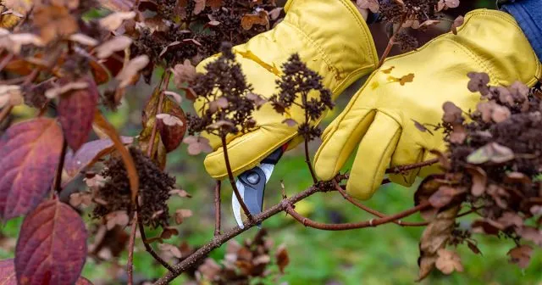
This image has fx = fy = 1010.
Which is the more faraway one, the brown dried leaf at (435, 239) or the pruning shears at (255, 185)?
the pruning shears
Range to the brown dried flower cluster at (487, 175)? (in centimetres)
about 82.2 cm
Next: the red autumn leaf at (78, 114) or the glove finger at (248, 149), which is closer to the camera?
the red autumn leaf
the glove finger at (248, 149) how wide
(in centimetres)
about 3.2 cm
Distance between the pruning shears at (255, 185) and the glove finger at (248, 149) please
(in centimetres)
about 4.8 cm
